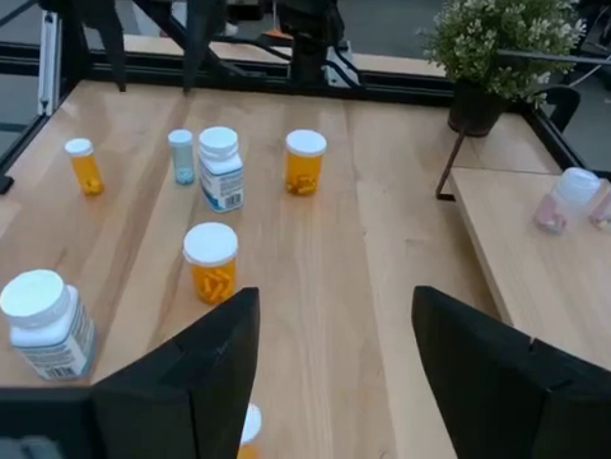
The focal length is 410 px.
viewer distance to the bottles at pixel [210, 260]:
33 centimetres
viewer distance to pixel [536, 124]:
65 centimetres
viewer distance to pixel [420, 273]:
42 centimetres
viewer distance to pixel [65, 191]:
46 centimetres
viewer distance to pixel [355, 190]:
51 centimetres
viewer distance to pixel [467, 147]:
60 centimetres
